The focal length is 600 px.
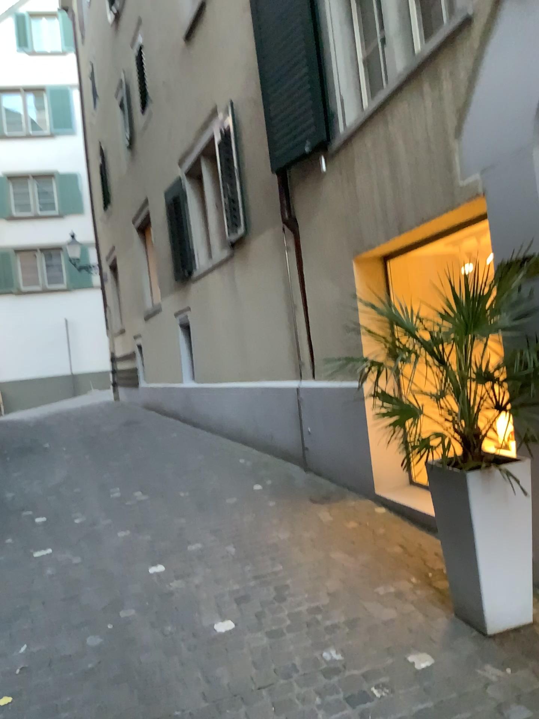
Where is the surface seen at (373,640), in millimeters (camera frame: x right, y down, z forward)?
(444, 1220, 2525)

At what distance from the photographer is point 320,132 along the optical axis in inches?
179

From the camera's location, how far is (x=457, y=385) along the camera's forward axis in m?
2.36

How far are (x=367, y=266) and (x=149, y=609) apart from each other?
2.73 m

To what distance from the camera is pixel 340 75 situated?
452 cm

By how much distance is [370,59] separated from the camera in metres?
4.30

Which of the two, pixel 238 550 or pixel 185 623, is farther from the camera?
pixel 238 550

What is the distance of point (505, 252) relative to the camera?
2.86 metres

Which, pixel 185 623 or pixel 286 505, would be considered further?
pixel 286 505

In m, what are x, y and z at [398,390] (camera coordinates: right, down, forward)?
(0.57, 0.17, 2.61)

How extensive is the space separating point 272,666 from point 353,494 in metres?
2.35

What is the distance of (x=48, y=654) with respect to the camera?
2.70 meters

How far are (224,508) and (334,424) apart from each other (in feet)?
3.59

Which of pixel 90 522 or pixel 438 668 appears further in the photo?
pixel 90 522

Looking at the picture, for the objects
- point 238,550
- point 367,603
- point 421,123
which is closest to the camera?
point 367,603

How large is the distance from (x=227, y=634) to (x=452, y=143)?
267 cm

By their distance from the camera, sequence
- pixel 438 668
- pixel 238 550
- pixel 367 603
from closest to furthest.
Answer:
pixel 438 668, pixel 367 603, pixel 238 550

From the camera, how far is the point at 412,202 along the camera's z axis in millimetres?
3602

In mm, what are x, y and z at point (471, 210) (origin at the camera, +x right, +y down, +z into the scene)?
(1024, -710, 3008)

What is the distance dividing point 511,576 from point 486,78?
2.23m

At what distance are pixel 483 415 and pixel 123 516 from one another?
10.5ft

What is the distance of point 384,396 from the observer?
2.67m

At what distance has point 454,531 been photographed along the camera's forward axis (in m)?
2.60
